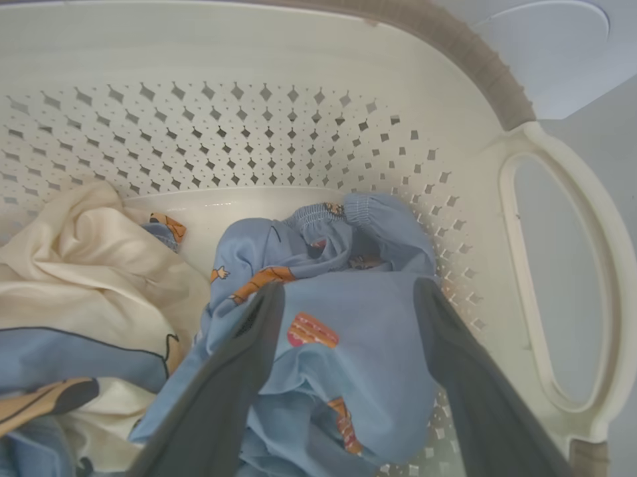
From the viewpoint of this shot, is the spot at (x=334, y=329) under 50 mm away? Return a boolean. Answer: false
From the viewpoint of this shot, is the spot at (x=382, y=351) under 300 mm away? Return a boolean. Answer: true
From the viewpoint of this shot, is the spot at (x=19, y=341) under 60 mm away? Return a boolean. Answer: false
